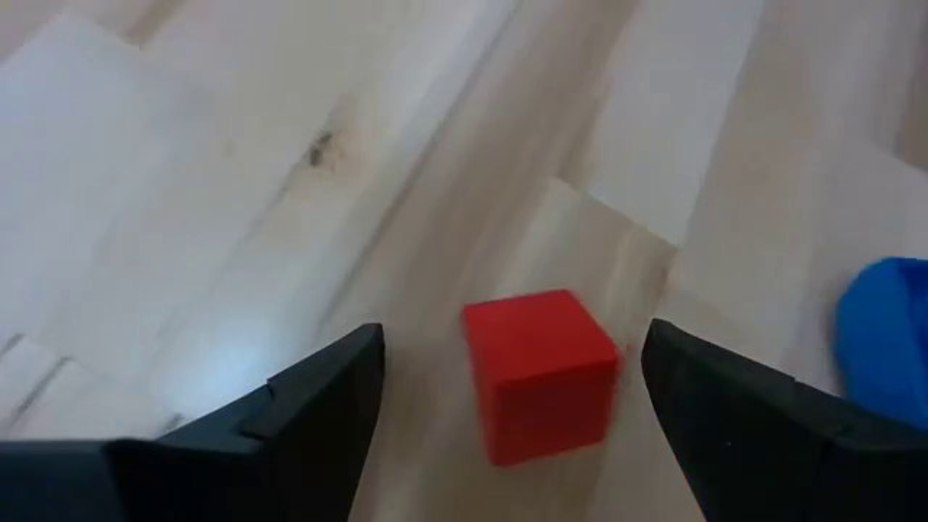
Input: Which direction, left or right as seen in the image, should the blue block at pixel x=886, y=341 be nudged to get it closer to the small red cube at pixel x=540, y=373?
Output: Left
Input: To drag the blue block at pixel x=886, y=341 toward the centre of the photo, which way should it be pulled, left or right?
Output: Left
